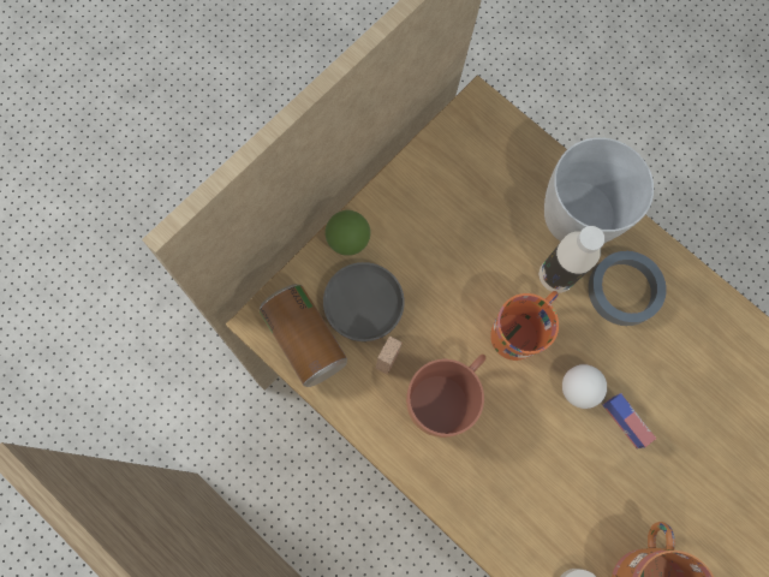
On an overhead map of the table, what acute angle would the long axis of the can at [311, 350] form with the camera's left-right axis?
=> 58°.
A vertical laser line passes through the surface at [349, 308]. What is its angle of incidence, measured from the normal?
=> 0°.
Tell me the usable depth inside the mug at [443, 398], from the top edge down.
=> 81 mm.
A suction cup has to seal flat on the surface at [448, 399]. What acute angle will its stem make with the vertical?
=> 0°.
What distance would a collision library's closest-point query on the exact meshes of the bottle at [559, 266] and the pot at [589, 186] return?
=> 7 mm.
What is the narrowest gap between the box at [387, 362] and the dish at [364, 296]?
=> 13 mm.
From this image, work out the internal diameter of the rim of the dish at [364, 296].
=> 103 mm.
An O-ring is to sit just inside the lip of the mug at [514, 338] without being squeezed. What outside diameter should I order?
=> 71 mm.
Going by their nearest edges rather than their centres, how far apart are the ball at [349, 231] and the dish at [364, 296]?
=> 11 mm.
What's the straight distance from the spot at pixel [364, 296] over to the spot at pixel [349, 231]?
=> 95 mm.
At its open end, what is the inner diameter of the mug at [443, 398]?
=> 88 mm.
